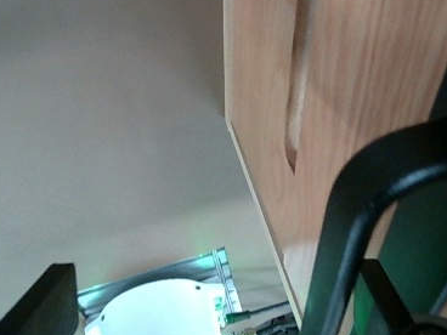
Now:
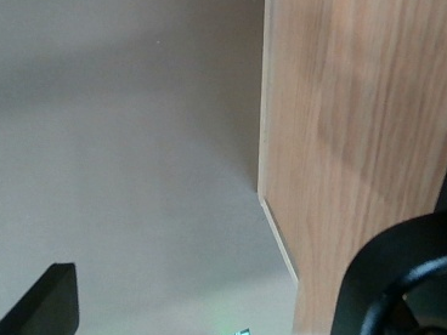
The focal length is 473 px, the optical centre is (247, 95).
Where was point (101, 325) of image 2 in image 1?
[78, 244]
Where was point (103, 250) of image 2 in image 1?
[72, 174]
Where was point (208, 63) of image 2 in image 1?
out of view
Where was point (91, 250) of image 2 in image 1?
[59, 174]
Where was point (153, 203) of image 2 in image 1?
[118, 128]
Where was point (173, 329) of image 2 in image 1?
[150, 247]
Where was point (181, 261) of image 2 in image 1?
[152, 184]
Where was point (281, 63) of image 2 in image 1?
out of view
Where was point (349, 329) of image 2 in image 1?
on the gripper
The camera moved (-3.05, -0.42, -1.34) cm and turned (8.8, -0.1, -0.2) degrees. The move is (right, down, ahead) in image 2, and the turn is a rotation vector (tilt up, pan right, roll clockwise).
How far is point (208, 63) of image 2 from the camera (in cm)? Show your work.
Same point in image 1: out of view, so can't triangulate
Depth ≈ 37.0 cm
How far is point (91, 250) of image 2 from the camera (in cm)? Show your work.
Same point in image 1: (59, 174)
Lens distortion: small
Corrected for the turn = (59, 174) rotated by (-8.8, 0.1, 0.2) degrees = (52, 250)
Shift in x = 52 − 91 = -39 px
Pixels from centre = 52 − 247 = -195 px
Depth = (focal length × move right − pixels from centre × move ahead) ÷ shift = (473 × (-3.05) − (-195) × (-1.34)) ÷ (-39) = (-1442.65 − 261.3) ÷ (-39) = -1703.95 ÷ (-39) = 43.7 cm
